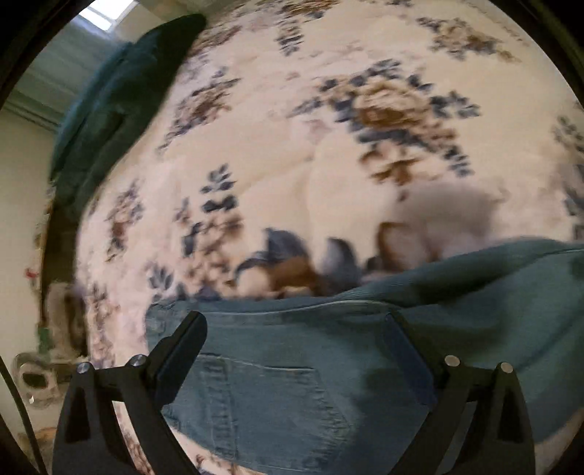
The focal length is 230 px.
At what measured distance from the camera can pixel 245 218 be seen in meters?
0.254

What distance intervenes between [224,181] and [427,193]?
0.798 ft

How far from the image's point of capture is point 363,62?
23.2 centimetres

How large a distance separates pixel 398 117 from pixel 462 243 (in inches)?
5.93

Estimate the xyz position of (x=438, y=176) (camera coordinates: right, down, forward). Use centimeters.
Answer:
(13.7, -6.7, 17.2)

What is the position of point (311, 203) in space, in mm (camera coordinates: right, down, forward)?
(19, -45, 223)

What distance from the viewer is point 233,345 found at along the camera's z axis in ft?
0.619

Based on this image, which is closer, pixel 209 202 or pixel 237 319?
pixel 237 319

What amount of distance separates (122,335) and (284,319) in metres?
0.399

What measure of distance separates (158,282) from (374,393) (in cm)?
32.5

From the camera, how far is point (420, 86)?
0.194 metres

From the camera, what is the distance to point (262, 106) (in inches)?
11.30

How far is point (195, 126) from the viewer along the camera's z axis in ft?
1.160

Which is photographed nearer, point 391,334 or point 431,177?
point 391,334

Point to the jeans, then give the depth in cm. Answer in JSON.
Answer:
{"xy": [292, 383], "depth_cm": 16.4}

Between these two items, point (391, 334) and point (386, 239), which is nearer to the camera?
point (391, 334)

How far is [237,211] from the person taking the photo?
26.1 cm

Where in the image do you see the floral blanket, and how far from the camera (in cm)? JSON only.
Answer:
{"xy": [328, 145], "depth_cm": 22.8}

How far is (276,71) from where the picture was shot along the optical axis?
29.7cm
